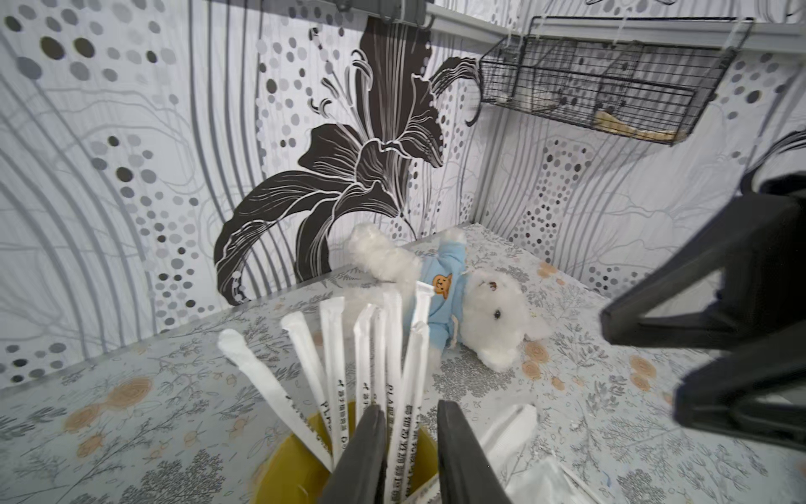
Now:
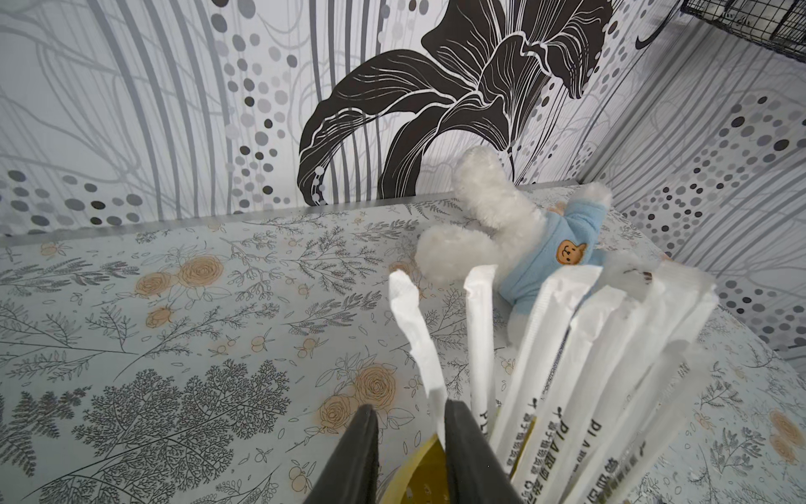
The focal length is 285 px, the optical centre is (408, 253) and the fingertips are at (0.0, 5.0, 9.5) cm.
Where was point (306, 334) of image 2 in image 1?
[236, 416]
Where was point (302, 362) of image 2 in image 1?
[234, 441]
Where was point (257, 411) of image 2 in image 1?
[193, 497]
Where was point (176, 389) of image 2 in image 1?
[112, 502]
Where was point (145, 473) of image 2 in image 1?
out of view
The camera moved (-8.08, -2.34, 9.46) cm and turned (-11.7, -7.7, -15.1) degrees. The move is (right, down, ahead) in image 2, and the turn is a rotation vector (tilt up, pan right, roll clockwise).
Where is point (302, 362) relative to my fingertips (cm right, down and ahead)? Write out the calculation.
Same point in image 1: (234, 441)
Lens distortion: small, but non-square pixels can throw off triangulation
Depth ~ 27.4 cm
Right of the camera ~ -10.2 cm
Down from the camera ~ 9.8 cm
From the fingertips = (right, down, depth) - fingertips = (-10.2, 9.8, 27.4) - (0.0, 5.0, 9.5) = (-10.2, 4.8, 17.9) cm
Would the fingertips close on that exact spot? no
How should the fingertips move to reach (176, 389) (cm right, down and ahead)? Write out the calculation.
Same point in image 1: (112, 502)
Lens distortion: small, but non-square pixels can throw off triangulation
Depth ~ 23.8 cm
Right of the camera ~ -19.4 cm
Down from the camera ~ 10.6 cm
From the fingertips = (right, down, depth) - fingertips = (-19.4, 10.6, 23.8) - (0.0, 5.0, 9.5) = (-19.4, 5.6, 14.3) cm
Would the fingertips close on that exact spot? no
